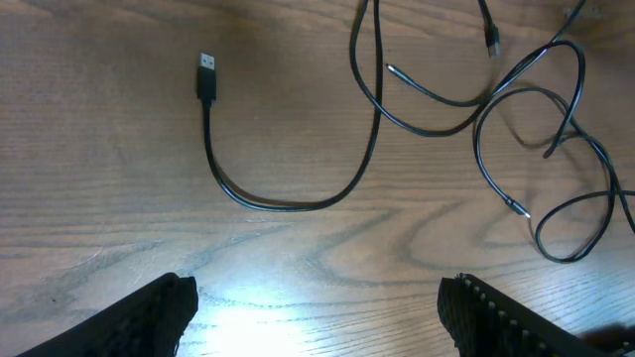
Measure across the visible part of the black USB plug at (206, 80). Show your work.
True size ≈ 4.4 cm
Edges: (206, 55), (206, 105)
Size in the image = 105 − 55 = 50 px
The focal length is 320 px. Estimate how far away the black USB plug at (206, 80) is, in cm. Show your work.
Distance from the camera = focal length × true size ÷ size in the image = 320 × 4.4 ÷ 50 = 28.2 cm
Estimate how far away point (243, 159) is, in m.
0.283
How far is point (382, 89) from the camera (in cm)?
32.9
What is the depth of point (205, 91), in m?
0.274
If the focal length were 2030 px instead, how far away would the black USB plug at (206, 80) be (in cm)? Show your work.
Distance from the camera = focal length × true size ÷ size in the image = 2030 × 4.4 ÷ 50 = 178.6 cm
